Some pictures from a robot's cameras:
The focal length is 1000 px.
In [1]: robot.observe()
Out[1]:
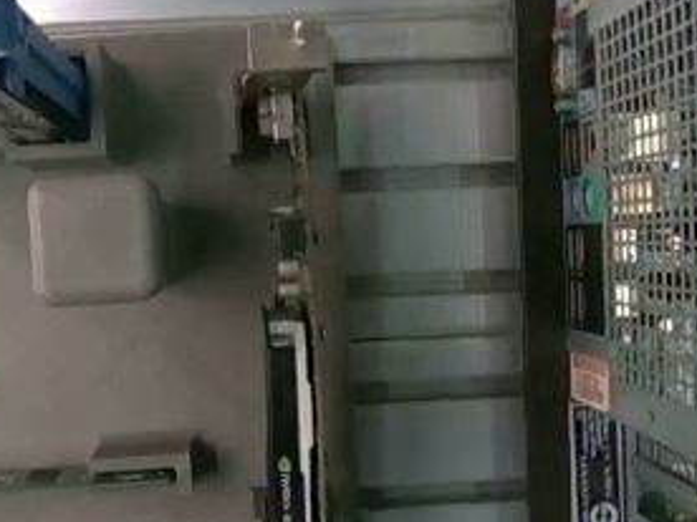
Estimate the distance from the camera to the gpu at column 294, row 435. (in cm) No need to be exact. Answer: 29 centimeters
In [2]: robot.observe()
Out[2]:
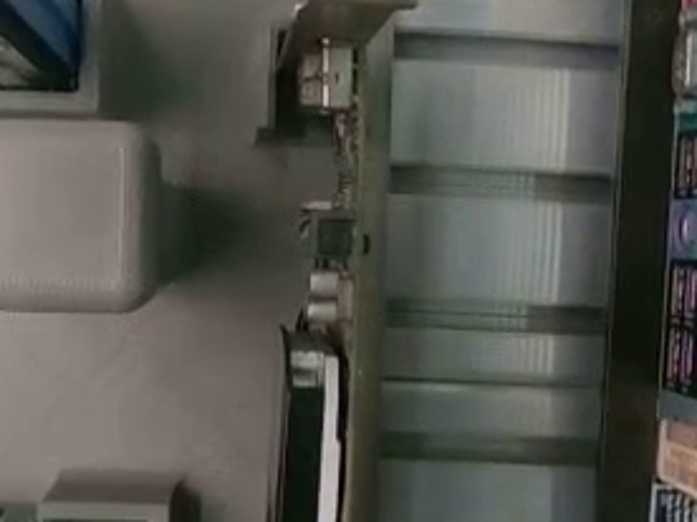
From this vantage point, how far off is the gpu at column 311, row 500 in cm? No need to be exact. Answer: 21 centimeters
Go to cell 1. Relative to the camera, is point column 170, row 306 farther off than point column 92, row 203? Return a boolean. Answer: true
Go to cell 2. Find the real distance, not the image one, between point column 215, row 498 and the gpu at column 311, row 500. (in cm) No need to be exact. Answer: 8 centimeters
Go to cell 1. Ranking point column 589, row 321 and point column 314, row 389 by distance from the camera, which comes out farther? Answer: point column 589, row 321
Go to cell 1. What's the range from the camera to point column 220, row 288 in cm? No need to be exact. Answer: 36 centimeters
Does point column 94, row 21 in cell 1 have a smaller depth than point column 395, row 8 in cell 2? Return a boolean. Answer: false
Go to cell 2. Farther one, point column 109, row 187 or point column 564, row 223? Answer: point column 564, row 223
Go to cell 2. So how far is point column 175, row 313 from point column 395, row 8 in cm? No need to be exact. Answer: 14 centimeters
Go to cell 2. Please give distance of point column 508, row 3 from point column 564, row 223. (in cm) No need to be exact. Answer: 7 centimeters
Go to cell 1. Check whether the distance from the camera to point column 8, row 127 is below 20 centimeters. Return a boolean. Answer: false
